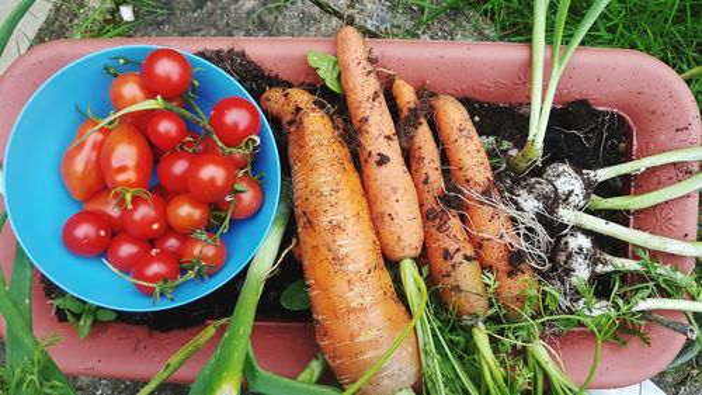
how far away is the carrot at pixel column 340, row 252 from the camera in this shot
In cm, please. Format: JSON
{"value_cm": 64.1}
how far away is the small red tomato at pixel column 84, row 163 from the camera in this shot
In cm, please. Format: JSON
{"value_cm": 64.1}
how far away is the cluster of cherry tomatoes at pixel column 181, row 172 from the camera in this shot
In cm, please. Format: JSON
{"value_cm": 62.6}
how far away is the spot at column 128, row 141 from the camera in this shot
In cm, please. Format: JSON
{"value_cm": 62.5}
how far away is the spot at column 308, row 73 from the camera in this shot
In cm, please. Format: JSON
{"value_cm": 68.6}
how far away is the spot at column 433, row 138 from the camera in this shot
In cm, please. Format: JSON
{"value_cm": 67.8}
